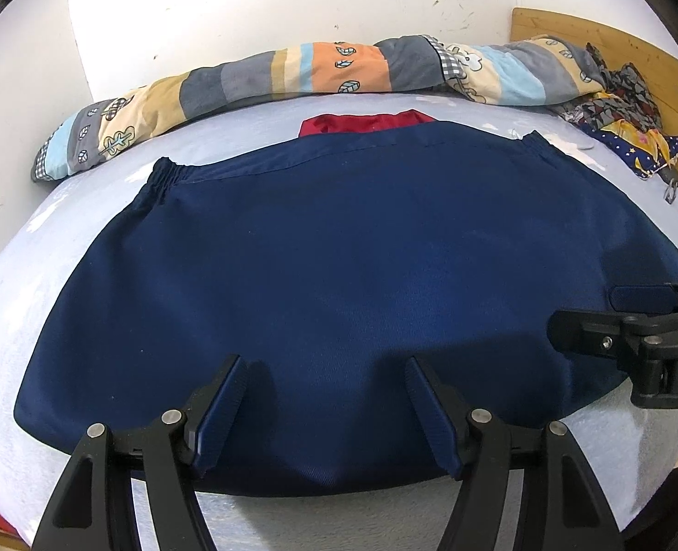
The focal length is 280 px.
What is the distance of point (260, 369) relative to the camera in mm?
123

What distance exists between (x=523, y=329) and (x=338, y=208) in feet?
0.459

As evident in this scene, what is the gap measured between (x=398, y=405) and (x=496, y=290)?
83 millimetres

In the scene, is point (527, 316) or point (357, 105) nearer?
point (527, 316)

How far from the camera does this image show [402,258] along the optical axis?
0.518 ft

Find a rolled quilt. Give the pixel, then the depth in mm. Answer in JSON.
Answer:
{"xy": [284, 75], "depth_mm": 509}

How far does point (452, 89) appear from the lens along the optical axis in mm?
556

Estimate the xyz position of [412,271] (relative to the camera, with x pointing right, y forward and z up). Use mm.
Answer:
(40, 152, 3)

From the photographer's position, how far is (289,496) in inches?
3.67

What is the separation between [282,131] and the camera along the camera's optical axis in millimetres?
392

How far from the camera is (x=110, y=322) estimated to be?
0.457 ft

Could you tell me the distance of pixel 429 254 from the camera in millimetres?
158

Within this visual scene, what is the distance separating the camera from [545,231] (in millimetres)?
164

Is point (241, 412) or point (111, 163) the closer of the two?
point (241, 412)

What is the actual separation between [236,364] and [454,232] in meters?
0.144

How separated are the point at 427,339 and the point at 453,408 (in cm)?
5.2

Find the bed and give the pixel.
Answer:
[2, 326]

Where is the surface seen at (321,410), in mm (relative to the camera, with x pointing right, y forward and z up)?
(-7, 110, -57)

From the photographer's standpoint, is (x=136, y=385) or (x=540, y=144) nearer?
(x=136, y=385)
